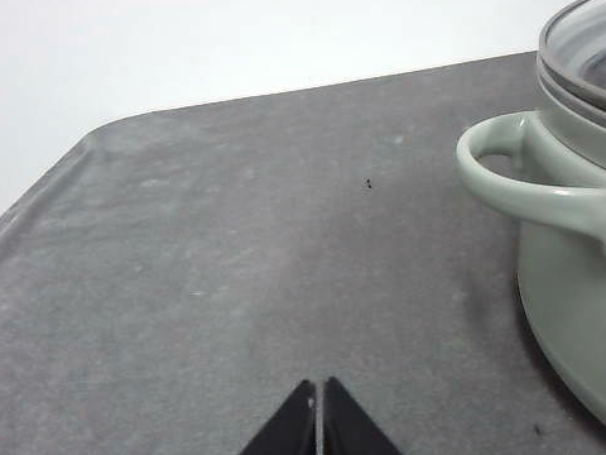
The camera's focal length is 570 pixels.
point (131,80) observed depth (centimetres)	74.8
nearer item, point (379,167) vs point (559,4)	point (379,167)
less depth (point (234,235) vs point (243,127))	point (234,235)
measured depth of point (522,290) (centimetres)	26.4
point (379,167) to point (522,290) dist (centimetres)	25.7
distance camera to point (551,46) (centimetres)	23.6
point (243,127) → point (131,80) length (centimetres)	17.8
